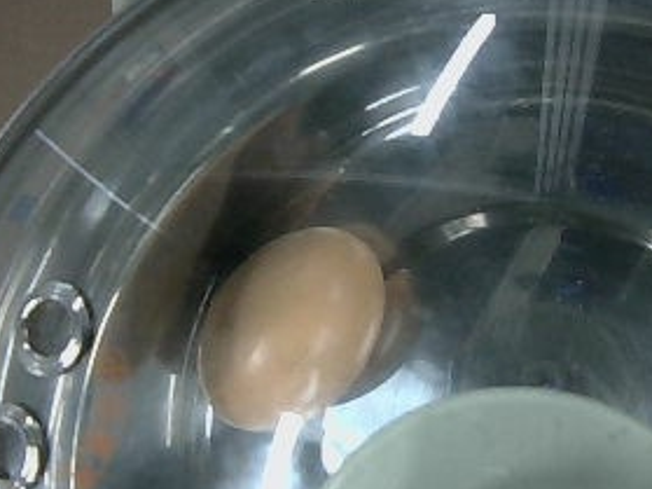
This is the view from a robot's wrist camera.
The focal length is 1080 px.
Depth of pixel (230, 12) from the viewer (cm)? approximately 21.0 cm
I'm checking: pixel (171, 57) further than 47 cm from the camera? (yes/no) no
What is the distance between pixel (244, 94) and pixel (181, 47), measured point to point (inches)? approximately 0.7 in
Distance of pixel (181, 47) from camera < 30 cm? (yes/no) yes
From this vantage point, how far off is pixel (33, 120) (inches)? approximately 8.2 in
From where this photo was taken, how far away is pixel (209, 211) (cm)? approximately 24.6 cm
